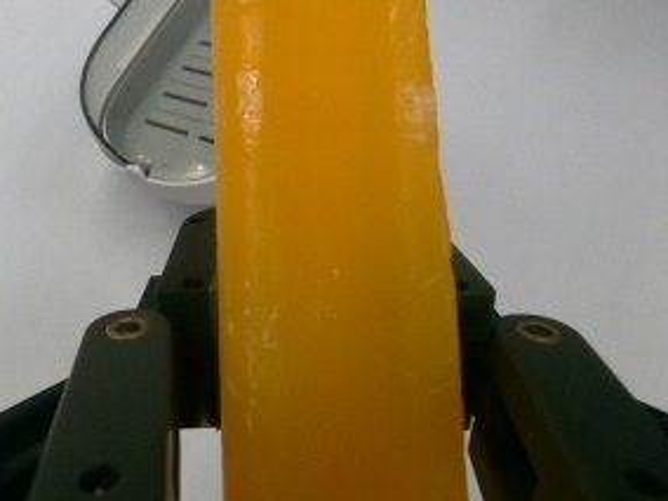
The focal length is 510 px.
Estimate depth: the orange soap bar at (335, 276). Answer in millimetres. 74 millimeters
What is the depth value of the spot at (372, 97) (millimetres)? 79 millimeters
Ranking the spot at (311, 19) and the spot at (121, 90) by distance from the camera, which comes out farther? The spot at (121, 90)
Quick one: depth of the spot at (8, 208) (millimetres)? 234 millimeters
Quick one: depth of the spot at (361, 417) (millimetres)? 71 millimeters
Find the depth of the spot at (368, 473). Answer in millimetres. 70 millimeters
